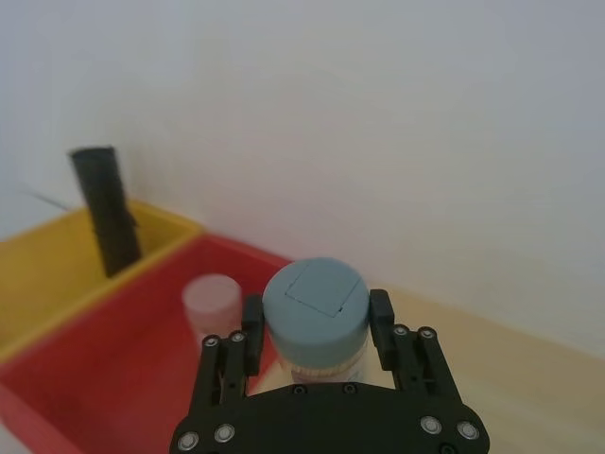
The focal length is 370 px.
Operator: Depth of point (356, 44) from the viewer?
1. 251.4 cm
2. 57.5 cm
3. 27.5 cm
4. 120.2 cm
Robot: 3.
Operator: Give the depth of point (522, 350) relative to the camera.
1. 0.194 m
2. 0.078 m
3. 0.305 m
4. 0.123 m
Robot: 3.
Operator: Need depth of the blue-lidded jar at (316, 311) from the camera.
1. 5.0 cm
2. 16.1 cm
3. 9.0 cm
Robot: 2.
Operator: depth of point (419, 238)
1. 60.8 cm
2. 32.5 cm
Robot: 2.
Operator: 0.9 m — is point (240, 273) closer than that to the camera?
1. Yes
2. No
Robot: 1.
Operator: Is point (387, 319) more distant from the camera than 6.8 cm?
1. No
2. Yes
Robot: 2.
